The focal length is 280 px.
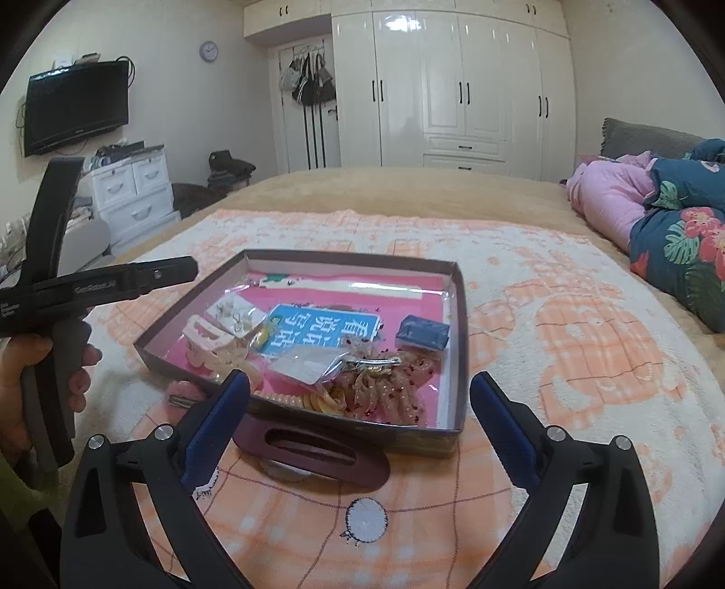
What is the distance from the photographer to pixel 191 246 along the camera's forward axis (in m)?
0.518

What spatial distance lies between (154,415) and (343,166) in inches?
105.88

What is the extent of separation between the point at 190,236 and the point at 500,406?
2.294ft

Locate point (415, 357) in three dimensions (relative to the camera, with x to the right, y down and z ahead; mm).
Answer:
(46, 48, 222)

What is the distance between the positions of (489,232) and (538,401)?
411mm

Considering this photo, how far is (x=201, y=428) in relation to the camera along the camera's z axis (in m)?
0.068

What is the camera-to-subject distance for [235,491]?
13.6cm

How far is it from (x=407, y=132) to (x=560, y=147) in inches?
59.99

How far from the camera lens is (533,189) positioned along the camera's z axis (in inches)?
41.69

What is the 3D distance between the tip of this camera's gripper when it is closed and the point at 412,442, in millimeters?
65

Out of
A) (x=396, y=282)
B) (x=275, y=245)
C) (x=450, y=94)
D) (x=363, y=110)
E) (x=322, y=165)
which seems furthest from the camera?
(x=322, y=165)

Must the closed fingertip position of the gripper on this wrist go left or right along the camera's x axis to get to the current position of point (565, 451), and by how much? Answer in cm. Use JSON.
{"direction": "right", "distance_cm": 5.5}

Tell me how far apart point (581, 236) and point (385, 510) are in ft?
2.366

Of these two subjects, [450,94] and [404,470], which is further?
[450,94]

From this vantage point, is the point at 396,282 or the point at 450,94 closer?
the point at 396,282

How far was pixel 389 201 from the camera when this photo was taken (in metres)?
0.739

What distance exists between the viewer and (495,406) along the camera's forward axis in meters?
0.086

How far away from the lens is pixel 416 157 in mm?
2312

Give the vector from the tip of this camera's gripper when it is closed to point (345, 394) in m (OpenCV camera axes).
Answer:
(-0.011, 0.030, 0.056)

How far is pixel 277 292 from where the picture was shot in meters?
0.349

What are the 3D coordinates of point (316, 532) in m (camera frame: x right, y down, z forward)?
(-0.025, 0.135, 0.117)

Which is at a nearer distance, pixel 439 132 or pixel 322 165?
pixel 439 132

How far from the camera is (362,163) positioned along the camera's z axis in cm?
244.6

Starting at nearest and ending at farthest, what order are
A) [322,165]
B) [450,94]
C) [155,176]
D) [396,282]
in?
[396,282]
[155,176]
[450,94]
[322,165]

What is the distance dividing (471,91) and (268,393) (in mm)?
2748

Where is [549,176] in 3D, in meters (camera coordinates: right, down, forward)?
(1.824, -1.170, 2.033)

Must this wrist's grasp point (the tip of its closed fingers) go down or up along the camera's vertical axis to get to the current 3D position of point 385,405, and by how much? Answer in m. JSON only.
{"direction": "down", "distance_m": 0.035}
